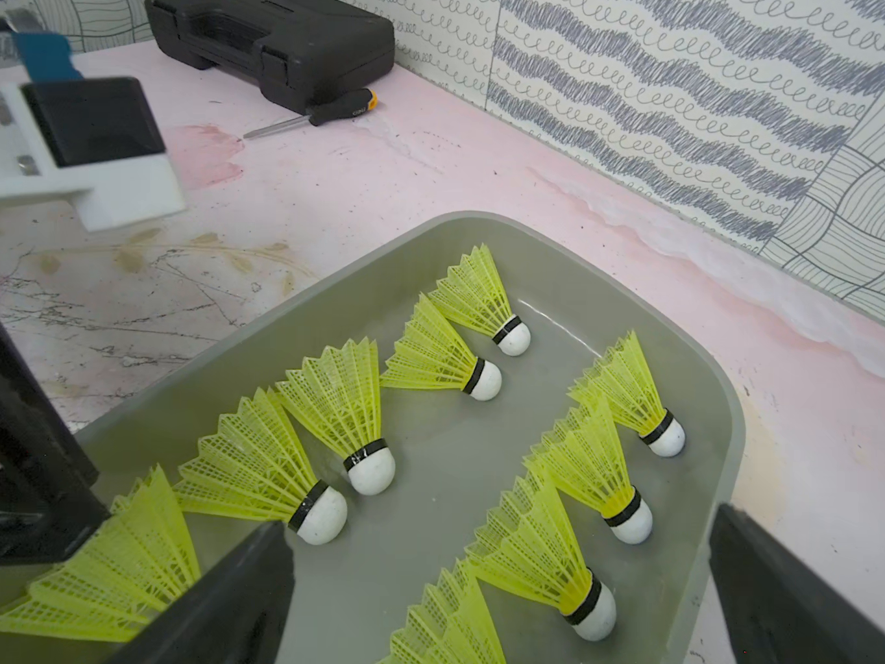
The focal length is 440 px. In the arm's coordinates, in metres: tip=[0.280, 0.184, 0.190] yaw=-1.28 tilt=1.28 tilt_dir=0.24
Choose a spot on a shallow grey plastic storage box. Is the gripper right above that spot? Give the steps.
Shallow grey plastic storage box: at (459, 441)
Spot straight below the gripper: (443, 647)
Offset right in the picture ≈ 0.005 m
Offset up in the picture ≈ 0.112 m
Picture right, in the arm's axes = (cos(yaw), sin(yaw)) = (cos(-1.28), sin(-1.28)) = (0.287, -0.958)
Picture up, in the arm's axes = (-sin(yaw), cos(yaw)) = (0.958, 0.287)
Move = offset right · picture right + offset up · picture up = 0.005 · (0.287, -0.958) + 0.112 · (0.958, 0.287) = (0.109, 0.027) m
New position = tip + move = (0.280, 0.184) + (0.109, 0.027) = (0.389, 0.211) m
Distance to move = √(0.109² + 0.027²) = 0.112 m
Lined up (within 0.02 m)? 0.112 ≥ 0.02, so no
